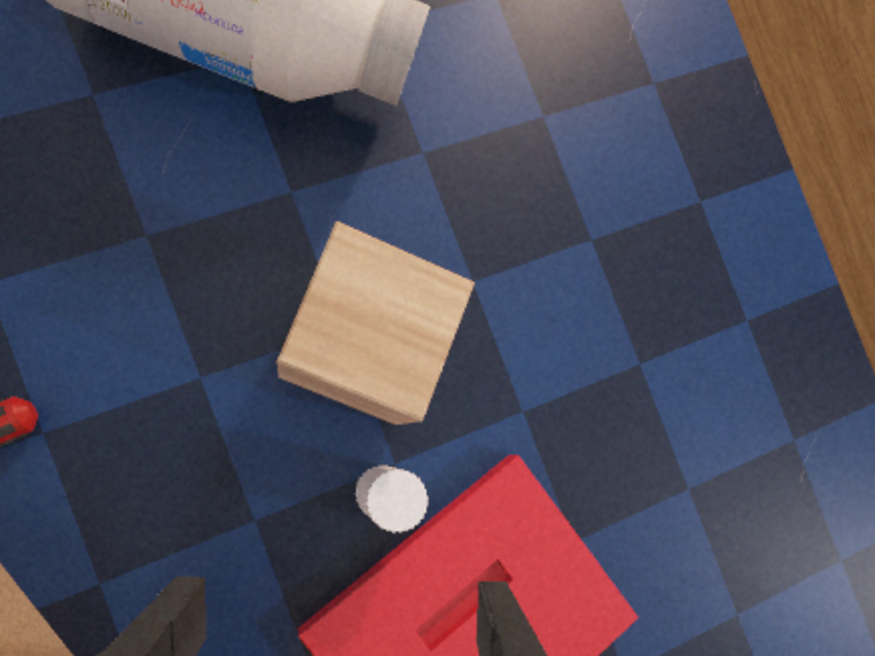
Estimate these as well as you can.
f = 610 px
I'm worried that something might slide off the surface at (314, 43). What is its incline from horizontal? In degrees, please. 58 degrees
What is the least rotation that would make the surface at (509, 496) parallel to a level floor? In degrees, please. 0 degrees
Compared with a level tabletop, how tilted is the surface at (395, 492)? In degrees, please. 0 degrees
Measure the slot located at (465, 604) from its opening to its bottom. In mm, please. 5 mm
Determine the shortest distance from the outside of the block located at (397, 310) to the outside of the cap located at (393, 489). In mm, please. 14 mm
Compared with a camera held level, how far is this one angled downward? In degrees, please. 72 degrees
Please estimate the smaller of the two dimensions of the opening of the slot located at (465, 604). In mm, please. 9 mm
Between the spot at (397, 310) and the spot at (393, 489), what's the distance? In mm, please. 52 mm
